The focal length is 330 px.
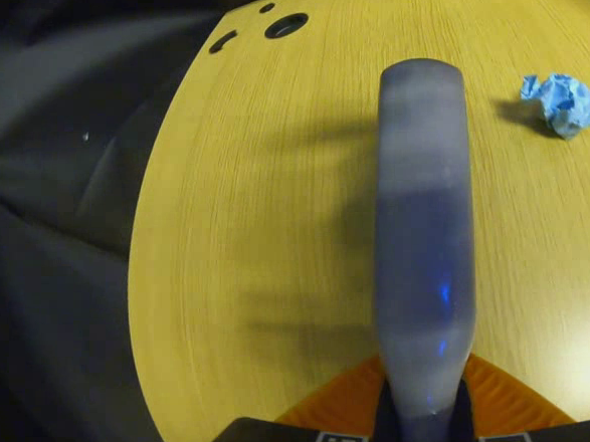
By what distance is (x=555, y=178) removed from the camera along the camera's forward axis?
0.457 ft

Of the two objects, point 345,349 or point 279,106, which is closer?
point 345,349

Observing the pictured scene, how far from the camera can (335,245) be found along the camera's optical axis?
0.638 ft

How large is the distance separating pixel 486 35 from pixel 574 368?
0.29 meters

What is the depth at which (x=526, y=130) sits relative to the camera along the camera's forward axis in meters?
0.16

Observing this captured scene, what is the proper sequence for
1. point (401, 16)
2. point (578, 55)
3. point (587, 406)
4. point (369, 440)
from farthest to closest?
point (401, 16) → point (578, 55) → point (587, 406) → point (369, 440)

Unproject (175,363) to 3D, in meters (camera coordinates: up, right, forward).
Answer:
(-0.129, -0.114, 0.236)

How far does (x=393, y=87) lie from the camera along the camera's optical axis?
4.47 inches

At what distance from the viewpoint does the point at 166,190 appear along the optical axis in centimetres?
29.5

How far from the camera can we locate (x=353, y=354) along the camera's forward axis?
0.17 metres

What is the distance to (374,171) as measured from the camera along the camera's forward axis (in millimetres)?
198

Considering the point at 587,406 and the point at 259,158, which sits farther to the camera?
the point at 259,158

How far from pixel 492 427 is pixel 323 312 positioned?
0.13 m

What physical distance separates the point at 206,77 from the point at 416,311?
1.172 ft

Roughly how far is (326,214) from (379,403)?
13.4cm

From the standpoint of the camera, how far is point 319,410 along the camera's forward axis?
0.306ft

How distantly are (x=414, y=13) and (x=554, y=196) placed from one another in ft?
0.77

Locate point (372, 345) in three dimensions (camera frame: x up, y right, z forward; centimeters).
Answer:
(-8.0, 3.9, 16.7)

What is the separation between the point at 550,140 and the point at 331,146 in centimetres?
14.8

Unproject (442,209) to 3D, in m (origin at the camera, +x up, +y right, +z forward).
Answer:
(0.004, 0.046, 0.094)

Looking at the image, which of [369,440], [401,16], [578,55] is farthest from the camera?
[401,16]

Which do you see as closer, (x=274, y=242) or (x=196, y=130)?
(x=274, y=242)

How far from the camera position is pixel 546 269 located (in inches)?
5.15
